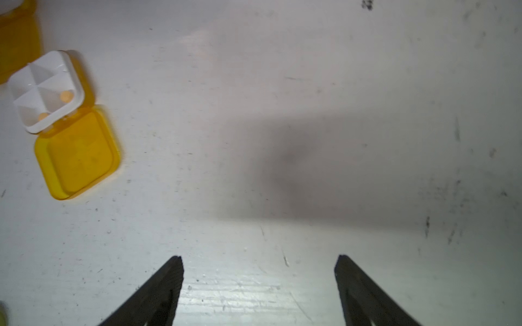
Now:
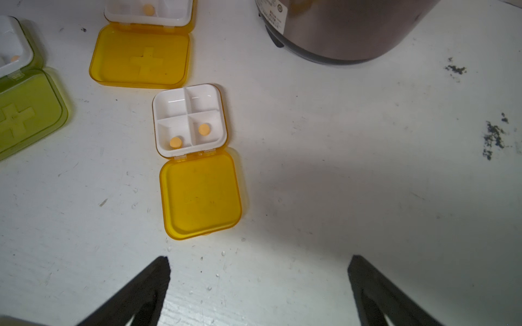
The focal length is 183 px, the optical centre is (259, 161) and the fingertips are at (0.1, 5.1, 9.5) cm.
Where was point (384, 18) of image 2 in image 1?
out of view
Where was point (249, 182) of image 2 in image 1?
[123, 129]
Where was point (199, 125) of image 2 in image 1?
[60, 94]
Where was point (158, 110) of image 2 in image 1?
[15, 94]
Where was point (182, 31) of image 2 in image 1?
[22, 13]
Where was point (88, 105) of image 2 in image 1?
out of view
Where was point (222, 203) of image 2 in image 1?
[101, 156]
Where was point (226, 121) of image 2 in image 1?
[84, 81]
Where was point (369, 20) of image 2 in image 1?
out of view
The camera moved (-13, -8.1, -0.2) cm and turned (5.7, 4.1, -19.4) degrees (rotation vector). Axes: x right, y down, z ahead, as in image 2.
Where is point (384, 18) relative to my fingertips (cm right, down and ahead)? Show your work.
In image 1: out of view, so can't triangulate
Depth by eye ≈ 14.4 cm
Right of the camera ≈ 9.9 cm
Down from the camera ≈ -10.5 cm
Offset = (right, down, depth) − fingertips = (9.9, -10.5, 14.4) − (0.1, 5.1, 9.5) = (9.8, -15.6, 4.9) cm
Between the fingers? no
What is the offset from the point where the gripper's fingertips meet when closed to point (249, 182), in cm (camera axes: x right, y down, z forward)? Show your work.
In image 1: (123, 129)
Lens distortion: small
With the camera's turn undone = (123, 129) rotated by (-5.7, -4.1, 19.4) degrees = (122, 99)
Shift in x = 122 − 249 = -127 px
Pixels from centre = 122 − 259 = -137 px
Depth = (focal length × move right − pixels from centre × move ahead) ÷ shift = (183 × (-13) − (-137) × (-0.2)) ÷ (-127) = (-2379 − 27.4) ÷ (-127) = -2406.4 ÷ (-127) = 18.9 cm
Right of the camera = (x − centre x) × depth ÷ focal length = (249 − 259) × 18.9 ÷ 183 = -1.0 cm
Down from the camera = (y − centre y) × depth ÷ focal length = (182 − 161) × 18.9 ÷ 183 = 2.2 cm
Offset = (right, down, depth) − fingertips = (-1.0, 2.2, 18.9) − (0.1, 5.1, 9.5) = (-1.1, -2.9, 9.4) cm
Between the fingers? no
